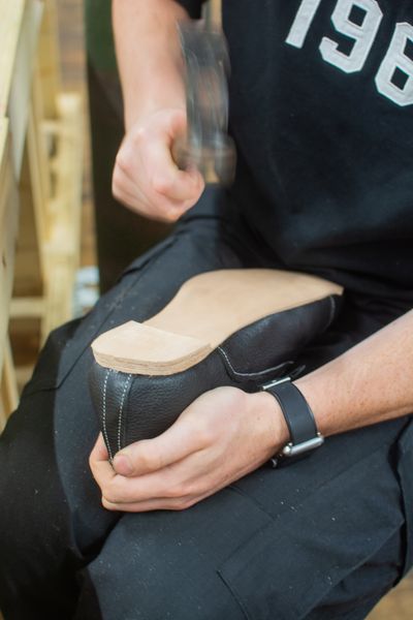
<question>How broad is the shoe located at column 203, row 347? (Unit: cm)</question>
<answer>Approximately 9.6 cm</answer>
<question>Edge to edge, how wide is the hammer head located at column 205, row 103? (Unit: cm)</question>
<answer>Approximately 3.5 cm</answer>
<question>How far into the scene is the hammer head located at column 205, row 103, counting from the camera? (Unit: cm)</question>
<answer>Approximately 112.7 cm</answer>
